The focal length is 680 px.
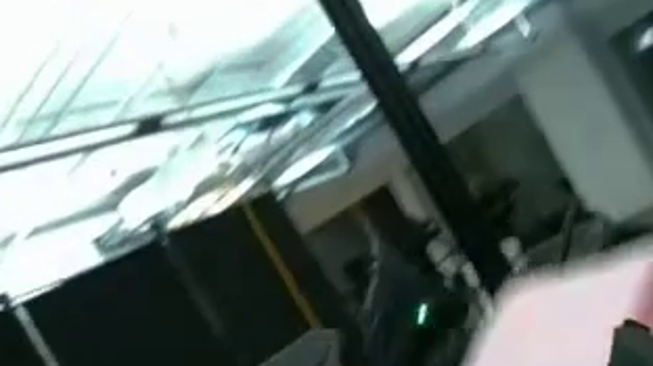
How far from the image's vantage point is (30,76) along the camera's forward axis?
361.3 cm

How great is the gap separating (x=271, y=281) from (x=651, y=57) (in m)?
3.87

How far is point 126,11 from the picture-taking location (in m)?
3.73

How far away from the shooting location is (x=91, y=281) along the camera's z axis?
93.37 inches

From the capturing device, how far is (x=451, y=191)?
2.564 feet

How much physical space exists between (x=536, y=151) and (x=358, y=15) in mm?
4995

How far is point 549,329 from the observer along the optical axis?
0.748 feet

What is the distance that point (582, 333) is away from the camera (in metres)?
0.21

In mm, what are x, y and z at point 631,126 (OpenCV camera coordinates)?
(2394, -448, 5157)

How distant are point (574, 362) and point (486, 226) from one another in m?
0.58

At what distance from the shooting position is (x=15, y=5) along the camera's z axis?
329.7cm

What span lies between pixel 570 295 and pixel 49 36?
147.19 inches

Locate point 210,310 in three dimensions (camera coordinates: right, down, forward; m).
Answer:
(-0.413, 0.466, 2.497)

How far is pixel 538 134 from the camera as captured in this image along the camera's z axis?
553.8 cm

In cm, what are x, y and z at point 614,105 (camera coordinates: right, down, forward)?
(227.5, -61.4, 521.0)

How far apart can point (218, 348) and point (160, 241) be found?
43.7 centimetres

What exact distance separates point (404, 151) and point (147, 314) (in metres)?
1.82

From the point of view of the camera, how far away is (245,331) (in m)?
2.52
